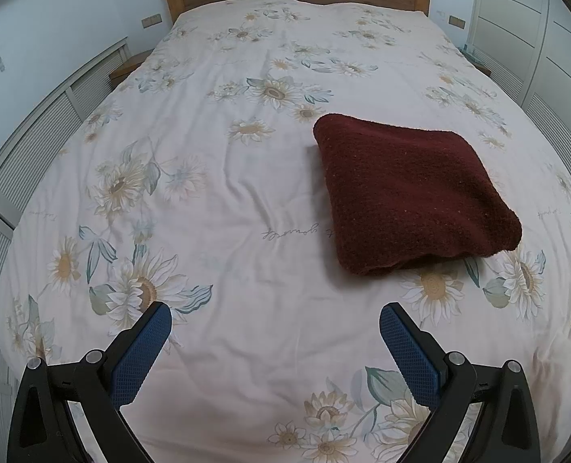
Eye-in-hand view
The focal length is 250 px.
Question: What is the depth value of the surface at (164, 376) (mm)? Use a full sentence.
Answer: The surface at (164, 376) appears at a camera distance of 210 millimetres.

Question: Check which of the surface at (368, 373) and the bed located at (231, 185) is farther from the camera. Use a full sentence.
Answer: Between the surface at (368, 373) and the bed located at (231, 185), the object deeper in the scene is the bed located at (231, 185).

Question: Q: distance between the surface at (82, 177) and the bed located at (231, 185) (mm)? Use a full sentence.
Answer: The segment joining the surface at (82, 177) and the bed located at (231, 185) has a length of 343 millimetres.

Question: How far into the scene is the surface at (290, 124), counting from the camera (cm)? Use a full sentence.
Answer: The distance between the lens and the surface at (290, 124) is 41.4 centimetres.

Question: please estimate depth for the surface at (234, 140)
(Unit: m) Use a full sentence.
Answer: The surface at (234, 140) appears at a camera distance of 0.395 metres.

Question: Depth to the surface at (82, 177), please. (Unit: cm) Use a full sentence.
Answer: The surface at (82, 177) has a depth from the camera of 37.4 centimetres.

